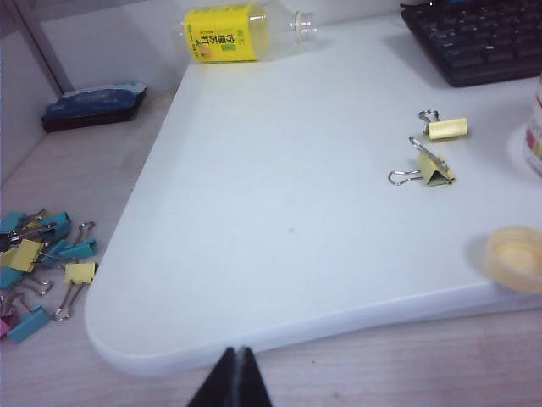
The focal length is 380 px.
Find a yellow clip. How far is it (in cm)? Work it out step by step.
Pixel: (27, 253)
Endpoints: (19, 270), (33, 241)
Size in the image = sqrt((33 - 19)**2 + (270 - 241)**2) = 32 px
Physical size ~ 2.5 cm
Distance from the camera = focal length * physical size / size in the image = 380 * 2.5 / 32 = 29.7 cm
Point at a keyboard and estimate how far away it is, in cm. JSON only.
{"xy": [478, 41], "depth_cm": 34.0}
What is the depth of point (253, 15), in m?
0.432
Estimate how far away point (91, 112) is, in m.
0.523
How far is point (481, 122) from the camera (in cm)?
28.8
